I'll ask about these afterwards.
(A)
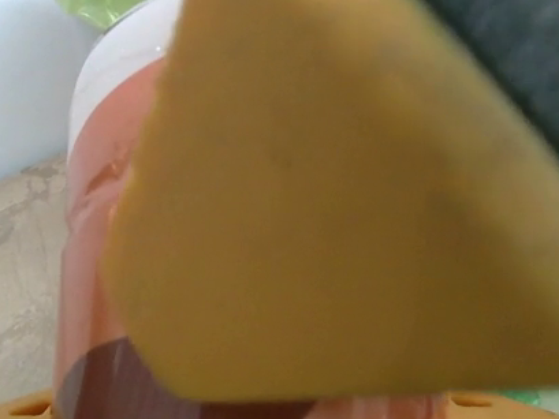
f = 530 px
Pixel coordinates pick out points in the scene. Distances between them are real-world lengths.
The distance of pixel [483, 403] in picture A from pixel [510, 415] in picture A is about 0.6 cm.
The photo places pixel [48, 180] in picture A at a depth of 61.3 cm.
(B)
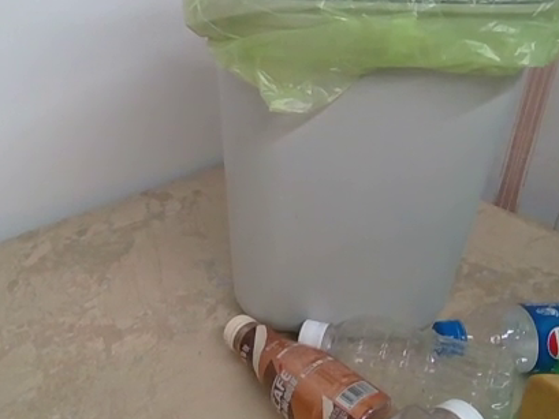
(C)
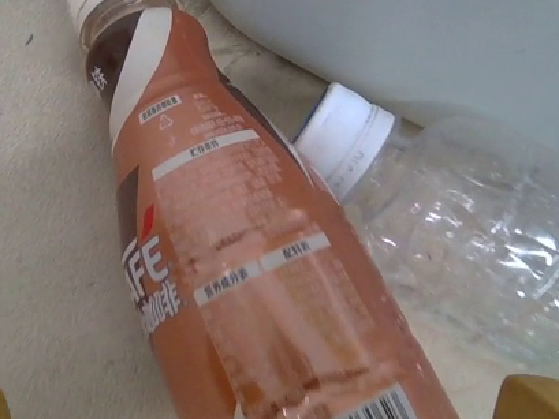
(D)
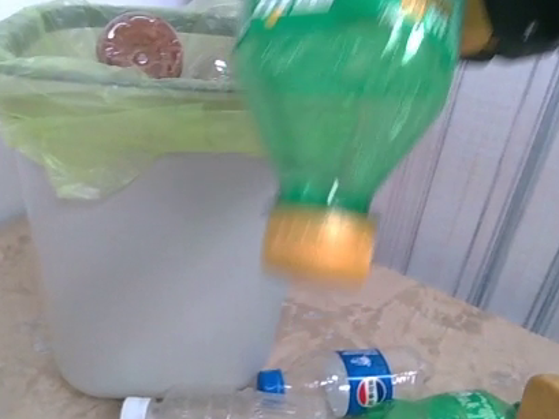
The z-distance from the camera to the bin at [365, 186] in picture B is 39.1 cm.
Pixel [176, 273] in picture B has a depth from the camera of 57.2 cm.
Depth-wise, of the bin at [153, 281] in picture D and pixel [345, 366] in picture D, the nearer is the bin at [153, 281] in picture D.
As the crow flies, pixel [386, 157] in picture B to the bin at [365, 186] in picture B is 2.7 cm.
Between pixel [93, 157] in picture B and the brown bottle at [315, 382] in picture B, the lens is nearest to the brown bottle at [315, 382] in picture B.
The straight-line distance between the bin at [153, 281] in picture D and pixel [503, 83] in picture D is 47.3 cm.
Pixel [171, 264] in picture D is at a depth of 37.5 cm.
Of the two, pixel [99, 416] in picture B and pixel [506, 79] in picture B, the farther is pixel [99, 416] in picture B.
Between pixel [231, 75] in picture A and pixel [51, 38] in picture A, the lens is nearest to pixel [231, 75] in picture A.
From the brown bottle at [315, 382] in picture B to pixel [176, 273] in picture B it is 24.3 cm.
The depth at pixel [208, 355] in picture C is 10.8 cm.
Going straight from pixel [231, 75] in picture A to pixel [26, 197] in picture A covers 61.5 cm.
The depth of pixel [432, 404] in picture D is 44.5 cm.
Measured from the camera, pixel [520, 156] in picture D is 64.8 cm away.
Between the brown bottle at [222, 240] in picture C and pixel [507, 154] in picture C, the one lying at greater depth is pixel [507, 154] in picture C.
